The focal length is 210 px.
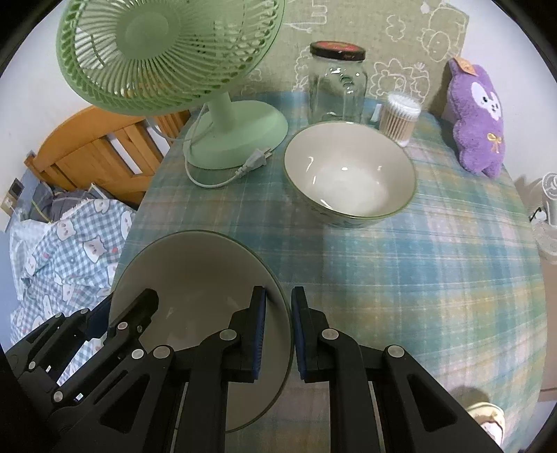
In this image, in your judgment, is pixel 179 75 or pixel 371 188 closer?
pixel 179 75

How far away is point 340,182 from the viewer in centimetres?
21.7

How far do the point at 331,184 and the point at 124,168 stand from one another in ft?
2.15

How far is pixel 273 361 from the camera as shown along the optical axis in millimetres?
105

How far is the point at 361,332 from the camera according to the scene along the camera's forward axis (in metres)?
0.17

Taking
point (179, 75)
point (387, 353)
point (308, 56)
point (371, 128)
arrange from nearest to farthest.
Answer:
point (387, 353) → point (179, 75) → point (371, 128) → point (308, 56)

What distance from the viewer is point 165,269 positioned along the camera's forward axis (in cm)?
14.1

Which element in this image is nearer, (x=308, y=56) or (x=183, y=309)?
(x=183, y=309)

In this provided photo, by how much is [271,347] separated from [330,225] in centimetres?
15.0

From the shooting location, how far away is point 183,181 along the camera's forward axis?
0.28 meters

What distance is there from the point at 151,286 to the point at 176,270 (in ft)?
0.08

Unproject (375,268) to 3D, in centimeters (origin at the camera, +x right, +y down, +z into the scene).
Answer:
(9.9, 3.0, 19.8)

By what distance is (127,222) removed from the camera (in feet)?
1.81

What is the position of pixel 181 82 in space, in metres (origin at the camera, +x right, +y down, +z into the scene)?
(-0.083, -0.135, 0.136)

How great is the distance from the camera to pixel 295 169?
0.613ft

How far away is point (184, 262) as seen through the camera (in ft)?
0.47

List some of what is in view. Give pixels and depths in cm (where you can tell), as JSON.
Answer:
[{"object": "blue-green checked cloth", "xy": [400, 279], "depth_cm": 18.9}, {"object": "glass jar", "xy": [336, 87]}, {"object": "purple plush toy", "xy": [477, 115]}, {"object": "green fan", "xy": [167, 52]}, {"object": "white bowl", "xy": [350, 174], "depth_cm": 21.6}]

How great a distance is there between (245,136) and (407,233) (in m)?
0.25
